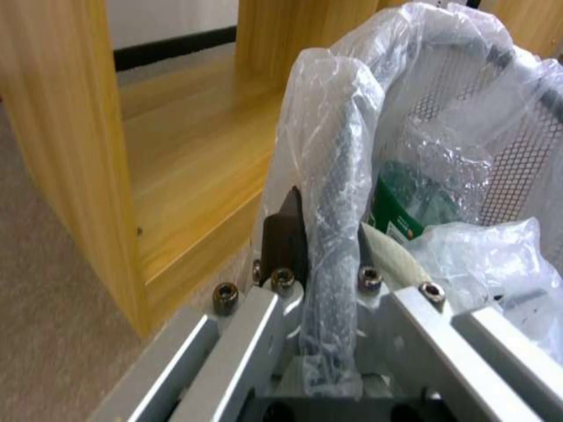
Let me know the depth of the spot at (231, 82).
Answer:
0.79 m.
Let me know the depth of the spot at (50, 161).
Answer:
0.39 m.
Let me know the depth of the spot at (77, 234).
Answer:
0.45 m.
Let me know the depth of the spot at (266, 343).
Answer:
0.08 m.
Let me know the depth of the spot at (339, 315).
Answer:
0.09 m.
